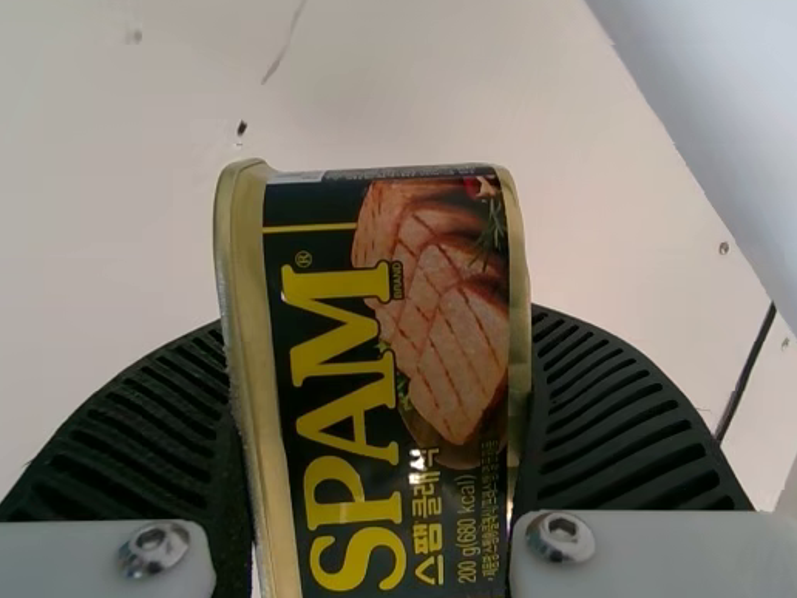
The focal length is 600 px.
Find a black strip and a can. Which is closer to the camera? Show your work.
Black strip: at (769, 315), depth ≈ 75.6 cm
Can: at (374, 305), depth ≈ 9.5 cm
Compare the depths: 9.5 < 75.6
Closer: can
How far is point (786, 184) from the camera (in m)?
0.59
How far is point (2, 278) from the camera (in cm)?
24.6
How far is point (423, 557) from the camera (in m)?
0.10
